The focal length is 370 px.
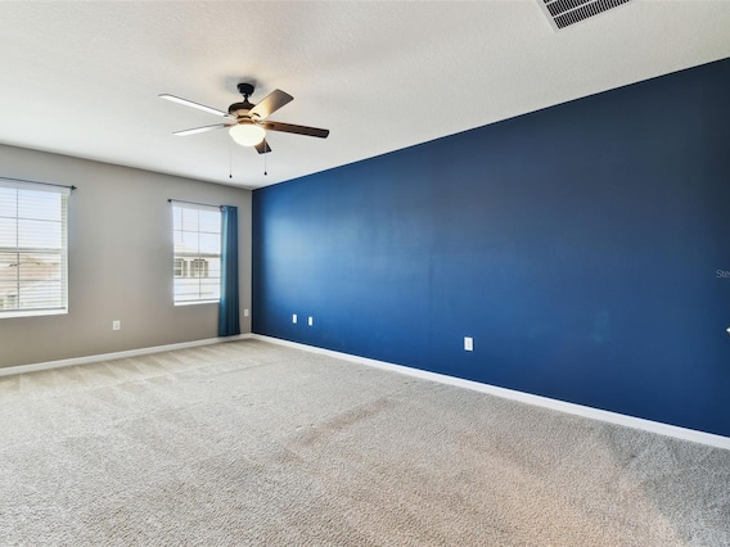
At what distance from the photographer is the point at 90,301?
4508mm

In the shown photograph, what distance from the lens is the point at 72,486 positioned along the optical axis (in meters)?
1.95

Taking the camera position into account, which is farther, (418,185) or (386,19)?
(418,185)

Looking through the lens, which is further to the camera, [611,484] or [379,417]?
[379,417]

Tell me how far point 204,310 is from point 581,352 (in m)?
4.93

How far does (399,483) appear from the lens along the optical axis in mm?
2062

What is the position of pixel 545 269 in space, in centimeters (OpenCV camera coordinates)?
(156, -4, 328)

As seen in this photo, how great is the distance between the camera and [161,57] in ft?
7.61

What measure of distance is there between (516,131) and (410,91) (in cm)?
116

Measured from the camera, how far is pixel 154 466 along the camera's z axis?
85.4 inches

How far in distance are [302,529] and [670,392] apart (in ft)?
8.78

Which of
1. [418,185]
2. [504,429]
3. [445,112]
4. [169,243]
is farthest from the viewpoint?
[169,243]

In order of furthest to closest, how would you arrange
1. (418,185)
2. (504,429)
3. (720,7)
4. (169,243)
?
1. (169,243)
2. (418,185)
3. (504,429)
4. (720,7)

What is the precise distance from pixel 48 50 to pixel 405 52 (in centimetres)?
223

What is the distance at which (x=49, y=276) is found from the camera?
4253mm

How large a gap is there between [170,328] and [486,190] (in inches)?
180

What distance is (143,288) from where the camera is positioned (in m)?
4.97

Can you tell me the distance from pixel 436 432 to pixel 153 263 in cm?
438

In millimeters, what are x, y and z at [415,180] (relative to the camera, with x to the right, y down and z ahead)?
(560, -1042, 4174)

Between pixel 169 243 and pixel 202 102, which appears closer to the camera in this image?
pixel 202 102

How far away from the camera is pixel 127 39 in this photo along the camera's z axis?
2141 mm

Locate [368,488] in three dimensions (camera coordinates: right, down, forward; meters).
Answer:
(0.01, 1.16, 2.00)

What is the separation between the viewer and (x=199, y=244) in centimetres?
561
